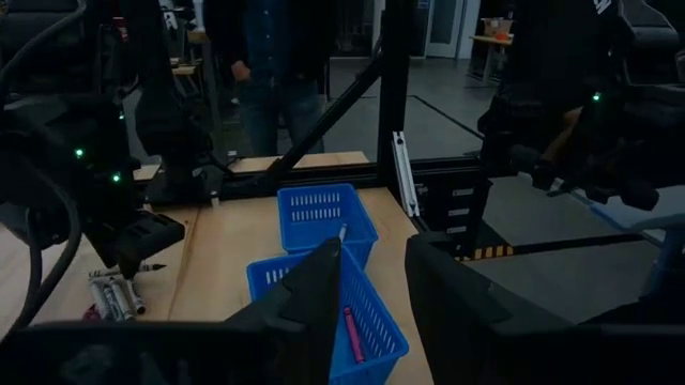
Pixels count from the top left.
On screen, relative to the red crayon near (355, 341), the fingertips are higher.
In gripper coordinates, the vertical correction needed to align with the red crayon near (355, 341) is 8 in down.
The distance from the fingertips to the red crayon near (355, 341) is 10 in.
